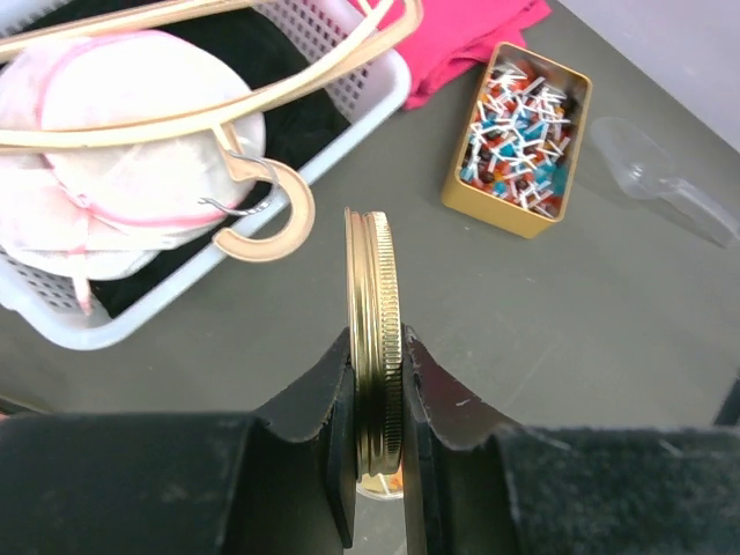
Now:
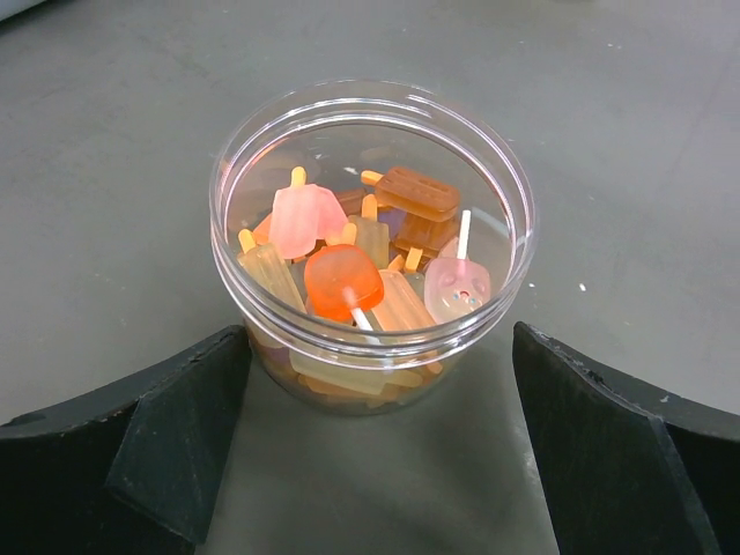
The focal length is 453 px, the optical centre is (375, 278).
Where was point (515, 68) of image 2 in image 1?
[468, 298]
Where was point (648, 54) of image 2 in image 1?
[543, 289]
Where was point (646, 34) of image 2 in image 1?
[548, 272]
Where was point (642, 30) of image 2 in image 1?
[546, 269]
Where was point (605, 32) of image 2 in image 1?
[524, 270]
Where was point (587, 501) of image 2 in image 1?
on the gripper
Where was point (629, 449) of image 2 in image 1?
on the gripper
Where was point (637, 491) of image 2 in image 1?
on the gripper
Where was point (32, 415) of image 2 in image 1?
on the gripper
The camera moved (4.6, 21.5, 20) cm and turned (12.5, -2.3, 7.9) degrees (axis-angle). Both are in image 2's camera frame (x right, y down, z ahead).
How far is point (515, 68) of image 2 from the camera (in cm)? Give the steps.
Same point in image 1: (468, 298)
Lens distortion: small
Without the rotation = (468, 298) rotated by (-12.5, 2.3, -7.9) degrees = (499, 385)
Disparity in y = 385 − 68 = 317 px
Pixels from centre = 385 − 278 = 107 px
Depth = (focal length × move down − pixels from centre × move ahead) ÷ disparity = (453 × 21.5 − 107 × 20) ÷ 317 = (9739.5 − 2140) ÷ 317 = 7599.5 ÷ 317 = 24.0 cm
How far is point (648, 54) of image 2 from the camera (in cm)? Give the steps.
Same point in image 1: (543, 289)
Lens distortion: small
Without the rotation = (543, 289) rotated by (-12.5, 2.3, -7.9) degrees = (575, 365)
Disparity in y = 365 − 54 = 311 px
Pixels from centre = 365 − 278 = 87 px
Depth = (focal length × move down − pixels from centre × move ahead) ÷ disparity = (453 × 21.5 − 87 × 20) ÷ 311 = (9739.5 − 1740) ÷ 311 = 7999.5 ÷ 311 = 25.7 cm
